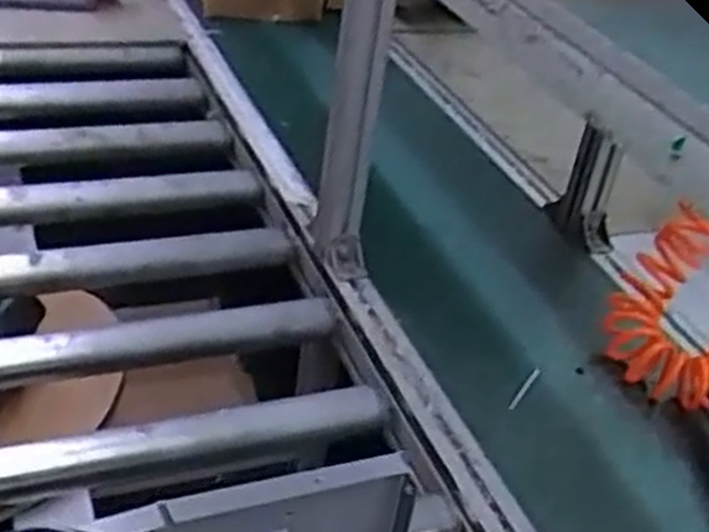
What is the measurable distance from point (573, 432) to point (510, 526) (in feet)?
0.44

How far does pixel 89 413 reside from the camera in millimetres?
1058

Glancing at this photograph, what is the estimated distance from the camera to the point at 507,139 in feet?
4.49

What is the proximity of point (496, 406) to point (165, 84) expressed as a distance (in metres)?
0.80

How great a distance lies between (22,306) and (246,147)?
14.35 inches

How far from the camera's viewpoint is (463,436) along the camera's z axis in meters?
0.87

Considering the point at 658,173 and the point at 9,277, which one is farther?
the point at 9,277

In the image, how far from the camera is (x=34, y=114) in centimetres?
137.6

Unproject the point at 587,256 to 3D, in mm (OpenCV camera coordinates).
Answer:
(273, -11, 1119)

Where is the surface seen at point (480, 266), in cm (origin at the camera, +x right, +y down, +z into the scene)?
(14.9, 0.1, 112.8)

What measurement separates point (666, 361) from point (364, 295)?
31.9 cm

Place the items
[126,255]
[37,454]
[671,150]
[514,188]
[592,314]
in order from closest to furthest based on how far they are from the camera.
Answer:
1. [671,150]
2. [37,454]
3. [592,314]
4. [126,255]
5. [514,188]

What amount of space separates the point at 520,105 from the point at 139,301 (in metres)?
0.59

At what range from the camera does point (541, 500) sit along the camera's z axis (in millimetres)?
833

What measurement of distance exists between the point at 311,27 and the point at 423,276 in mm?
615

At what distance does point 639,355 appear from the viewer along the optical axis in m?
0.95

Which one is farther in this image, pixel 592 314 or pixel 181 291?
pixel 181 291

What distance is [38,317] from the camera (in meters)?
1.13

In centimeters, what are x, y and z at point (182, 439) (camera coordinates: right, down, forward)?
(-15.7, 15.9, 87.0)

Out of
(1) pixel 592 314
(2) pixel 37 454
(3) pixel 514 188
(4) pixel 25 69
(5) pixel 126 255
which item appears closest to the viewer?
(2) pixel 37 454

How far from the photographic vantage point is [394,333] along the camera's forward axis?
982 millimetres

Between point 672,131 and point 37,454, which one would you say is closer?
point 672,131

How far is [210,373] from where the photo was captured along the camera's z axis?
1.43m
